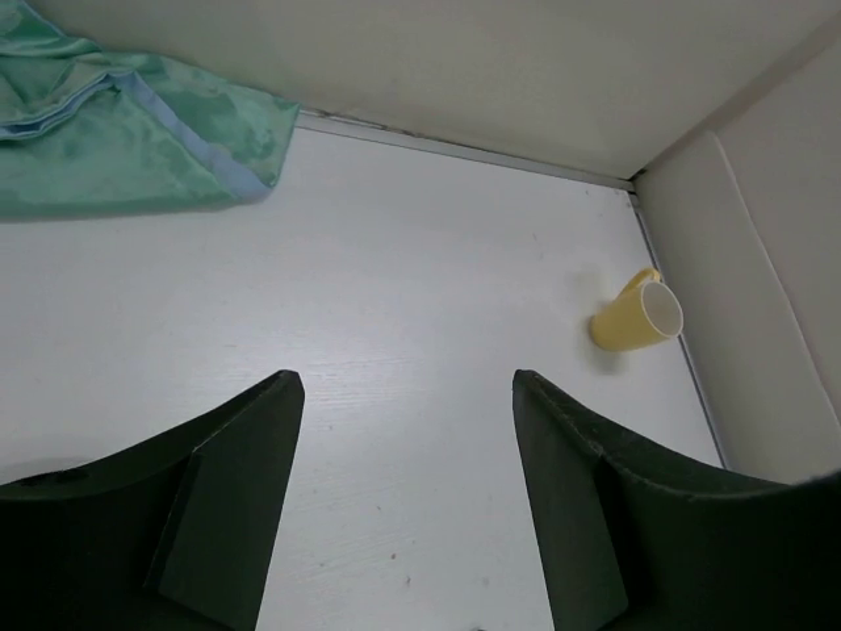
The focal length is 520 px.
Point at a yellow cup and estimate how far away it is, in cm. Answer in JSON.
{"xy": [644, 316], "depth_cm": 65.5}
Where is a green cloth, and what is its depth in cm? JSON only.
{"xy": [109, 132], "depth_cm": 47.4}
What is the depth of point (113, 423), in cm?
41.4
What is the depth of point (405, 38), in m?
0.573
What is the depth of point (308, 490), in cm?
46.7
